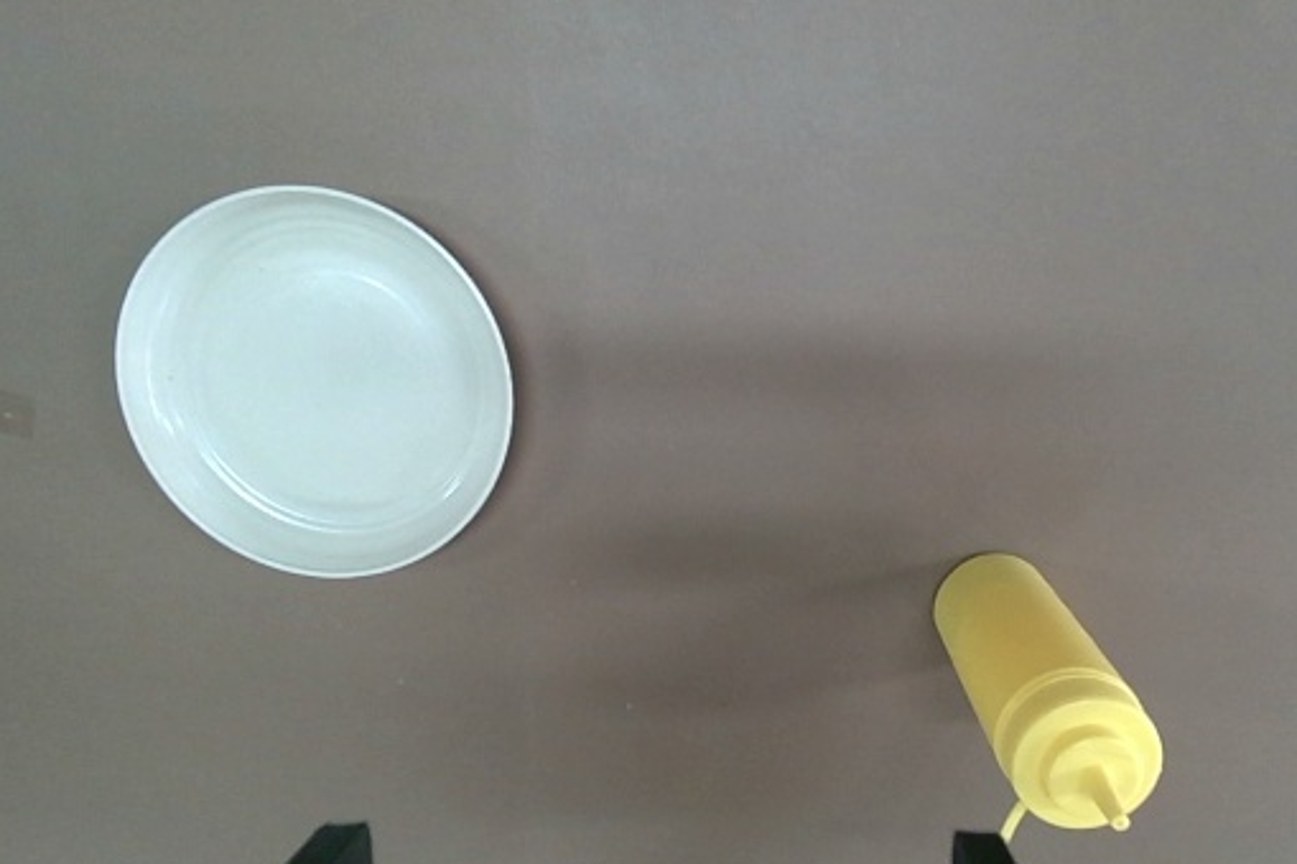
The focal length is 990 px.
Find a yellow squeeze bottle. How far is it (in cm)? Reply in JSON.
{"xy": [1043, 681], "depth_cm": 40.9}
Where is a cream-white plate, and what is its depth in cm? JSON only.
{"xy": [314, 383], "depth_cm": 50.8}
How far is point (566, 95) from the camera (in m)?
0.475
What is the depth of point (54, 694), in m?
0.567
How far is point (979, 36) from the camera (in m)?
0.467
